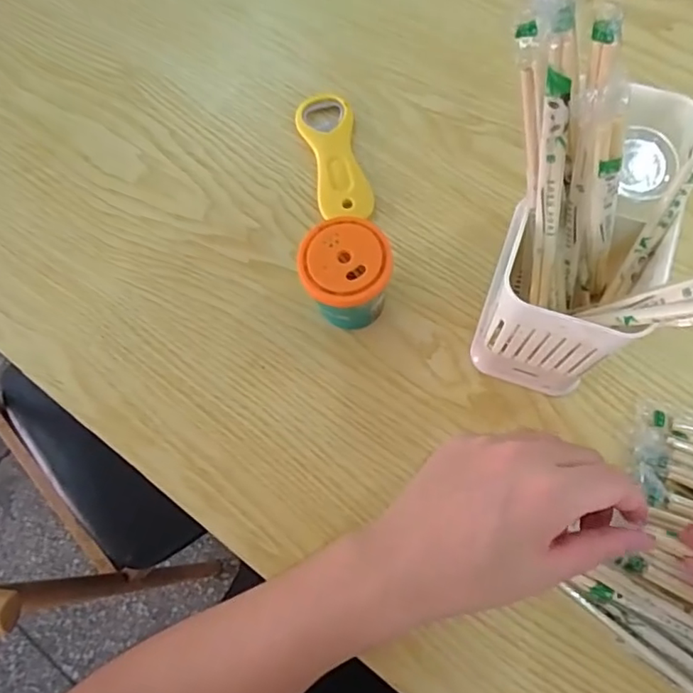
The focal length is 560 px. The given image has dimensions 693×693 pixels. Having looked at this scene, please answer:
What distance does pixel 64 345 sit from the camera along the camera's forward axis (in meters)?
0.428

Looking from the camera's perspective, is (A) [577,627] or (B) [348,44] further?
(B) [348,44]

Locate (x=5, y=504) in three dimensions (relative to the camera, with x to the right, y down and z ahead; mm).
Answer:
(-674, 312, 1115)

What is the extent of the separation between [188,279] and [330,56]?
23.6 centimetres

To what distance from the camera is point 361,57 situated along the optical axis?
1.609ft

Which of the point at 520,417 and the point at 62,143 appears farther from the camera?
the point at 62,143

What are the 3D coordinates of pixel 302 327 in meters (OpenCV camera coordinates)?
(-0.032, -0.014, 0.419)

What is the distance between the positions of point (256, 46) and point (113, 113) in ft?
0.459

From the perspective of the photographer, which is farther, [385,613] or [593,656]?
[593,656]

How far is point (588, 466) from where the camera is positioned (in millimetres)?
288

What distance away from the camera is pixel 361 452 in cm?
38.9

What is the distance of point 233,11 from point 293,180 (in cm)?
19.3

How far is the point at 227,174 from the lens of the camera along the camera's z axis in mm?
465

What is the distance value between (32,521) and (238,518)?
0.917 meters

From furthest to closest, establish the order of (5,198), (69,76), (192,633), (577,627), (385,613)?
(69,76) → (5,198) → (577,627) → (192,633) → (385,613)

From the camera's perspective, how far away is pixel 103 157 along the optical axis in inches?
18.90

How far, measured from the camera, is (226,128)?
0.481 meters

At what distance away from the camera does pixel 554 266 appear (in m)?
0.316

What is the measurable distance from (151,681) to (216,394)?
0.590ft

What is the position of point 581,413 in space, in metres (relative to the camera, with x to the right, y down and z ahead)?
(0.160, 0.046, 0.384)

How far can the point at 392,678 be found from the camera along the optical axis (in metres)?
0.337

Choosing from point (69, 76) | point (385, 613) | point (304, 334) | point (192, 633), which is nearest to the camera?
point (385, 613)

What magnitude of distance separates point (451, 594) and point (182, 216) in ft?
1.121
